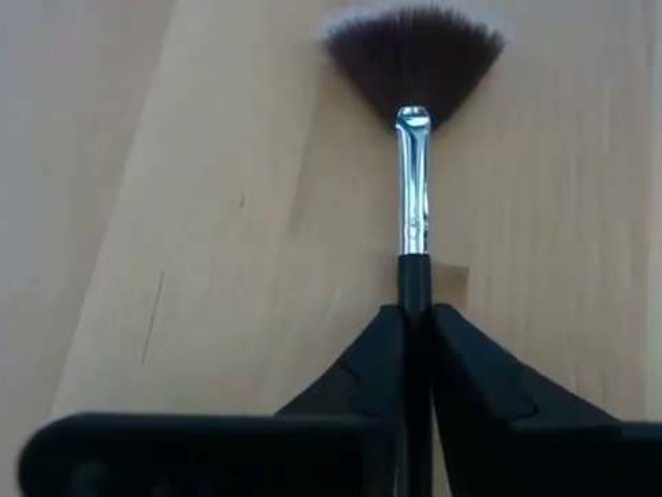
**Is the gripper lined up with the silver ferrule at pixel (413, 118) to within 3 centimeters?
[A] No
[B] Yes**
A

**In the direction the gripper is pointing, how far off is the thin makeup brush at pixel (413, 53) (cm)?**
1.1 centimeters

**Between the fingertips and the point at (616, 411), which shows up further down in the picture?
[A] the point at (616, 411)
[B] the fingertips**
A

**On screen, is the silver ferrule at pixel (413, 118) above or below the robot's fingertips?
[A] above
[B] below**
A

